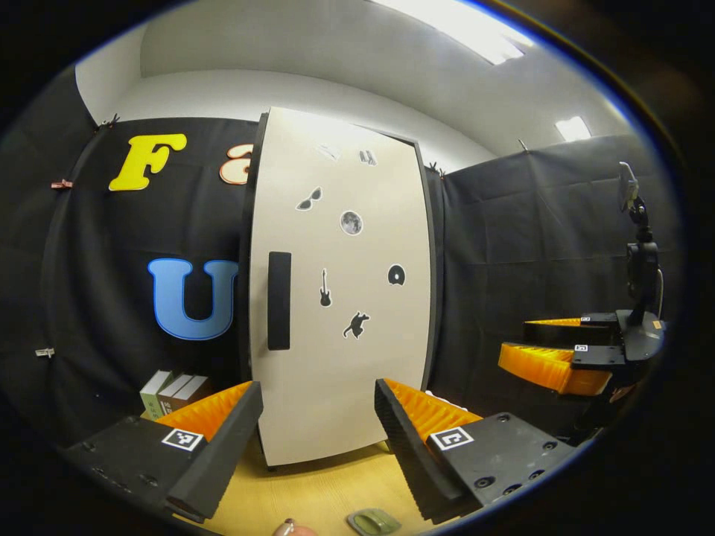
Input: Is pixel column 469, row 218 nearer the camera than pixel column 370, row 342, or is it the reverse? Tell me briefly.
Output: Pixel column 370, row 342 is the nearer one.
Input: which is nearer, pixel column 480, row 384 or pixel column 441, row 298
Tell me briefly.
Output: Pixel column 480, row 384, I think.
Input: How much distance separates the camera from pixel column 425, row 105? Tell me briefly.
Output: I'd say 167.5 cm.
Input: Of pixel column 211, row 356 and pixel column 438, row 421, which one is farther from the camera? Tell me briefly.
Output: Looks like pixel column 211, row 356.
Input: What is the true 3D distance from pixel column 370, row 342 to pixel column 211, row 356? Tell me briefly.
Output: About 59.6 cm, straight-line.
